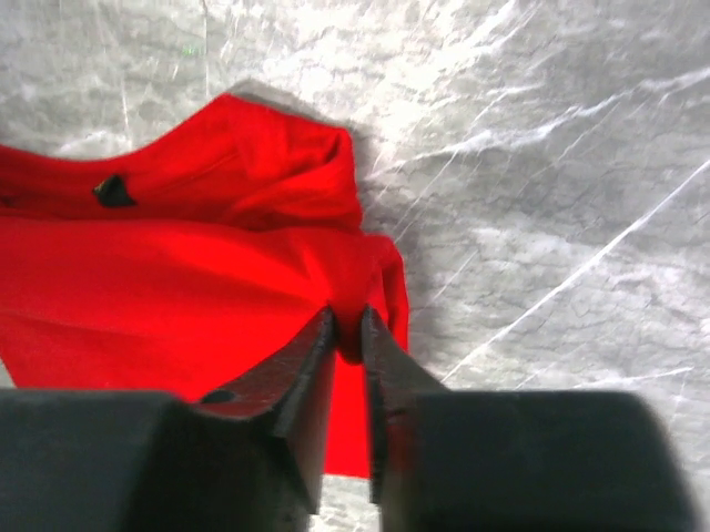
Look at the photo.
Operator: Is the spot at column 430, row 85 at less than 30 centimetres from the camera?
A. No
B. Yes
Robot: B
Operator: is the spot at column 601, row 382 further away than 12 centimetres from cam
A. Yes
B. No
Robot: A
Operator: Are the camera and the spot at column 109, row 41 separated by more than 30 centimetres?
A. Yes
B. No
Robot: B
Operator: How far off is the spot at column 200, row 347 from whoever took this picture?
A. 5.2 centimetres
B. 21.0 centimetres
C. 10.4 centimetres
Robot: B
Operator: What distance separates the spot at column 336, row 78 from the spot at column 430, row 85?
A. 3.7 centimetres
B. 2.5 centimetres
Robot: A
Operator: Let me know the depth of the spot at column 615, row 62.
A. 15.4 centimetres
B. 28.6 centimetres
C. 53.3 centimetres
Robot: A
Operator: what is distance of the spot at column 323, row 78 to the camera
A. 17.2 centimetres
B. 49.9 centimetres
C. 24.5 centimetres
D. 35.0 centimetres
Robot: A
